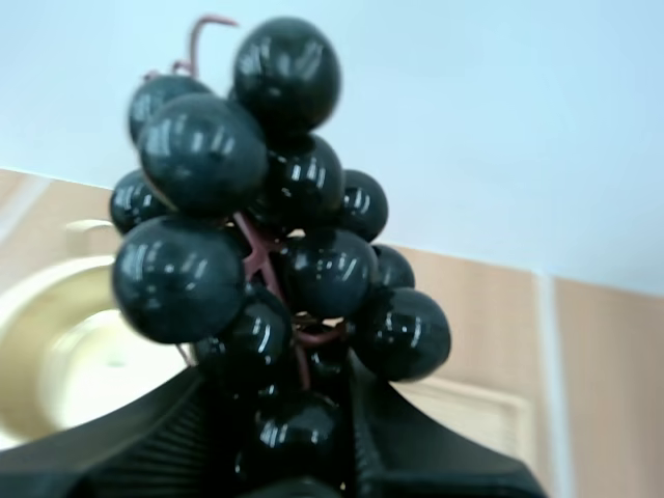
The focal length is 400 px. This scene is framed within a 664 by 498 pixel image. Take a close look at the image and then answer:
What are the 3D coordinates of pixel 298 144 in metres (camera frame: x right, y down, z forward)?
(-0.008, -0.025, 0.091)

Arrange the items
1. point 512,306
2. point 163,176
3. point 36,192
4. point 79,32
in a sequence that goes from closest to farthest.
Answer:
point 163,176
point 79,32
point 512,306
point 36,192

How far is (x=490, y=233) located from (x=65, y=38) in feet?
1.369

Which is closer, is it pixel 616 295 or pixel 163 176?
pixel 163 176

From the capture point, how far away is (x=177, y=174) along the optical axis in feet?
0.244

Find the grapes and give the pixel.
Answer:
[259,259]

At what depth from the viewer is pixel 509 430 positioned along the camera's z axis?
1.137 feet

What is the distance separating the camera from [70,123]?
16.08 inches

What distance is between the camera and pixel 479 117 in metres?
0.304

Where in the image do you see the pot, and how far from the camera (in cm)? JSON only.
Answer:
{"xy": [62, 353], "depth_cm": 31.2}

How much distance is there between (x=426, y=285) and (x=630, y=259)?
0.660 ft

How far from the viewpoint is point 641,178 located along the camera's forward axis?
1.040 ft

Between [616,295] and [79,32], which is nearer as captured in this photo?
[79,32]

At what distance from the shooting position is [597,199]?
344 mm

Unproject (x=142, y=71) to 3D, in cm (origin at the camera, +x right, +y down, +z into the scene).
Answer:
(-16.1, -15.3, 33.4)

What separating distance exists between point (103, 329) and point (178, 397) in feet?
0.936

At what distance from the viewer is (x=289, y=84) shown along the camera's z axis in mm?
80

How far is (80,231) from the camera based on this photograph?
1.522 ft

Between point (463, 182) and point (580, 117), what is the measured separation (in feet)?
0.334
